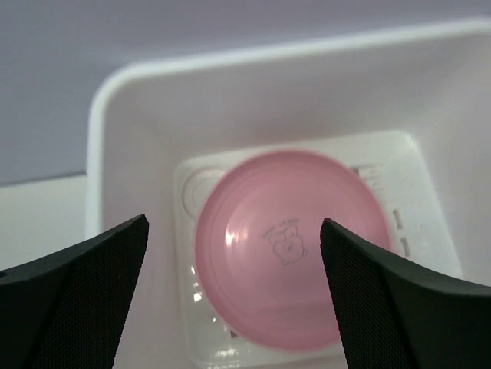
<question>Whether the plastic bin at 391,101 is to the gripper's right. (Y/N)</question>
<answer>Y</answer>
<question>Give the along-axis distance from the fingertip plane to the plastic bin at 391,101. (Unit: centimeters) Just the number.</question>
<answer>18.4</answer>
